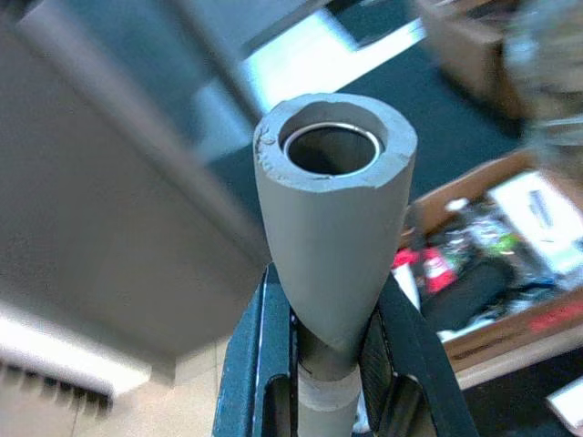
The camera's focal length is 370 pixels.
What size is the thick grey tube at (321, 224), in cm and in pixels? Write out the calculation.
Physical size ≈ 4.6 cm
Edge pixels: (305, 327), (342, 94)
Apparent size = √((342 - 305)² + (327 - 94)²) = 236 px
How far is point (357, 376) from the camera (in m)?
0.097
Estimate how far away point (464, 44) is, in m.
1.012
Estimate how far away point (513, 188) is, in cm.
75.6
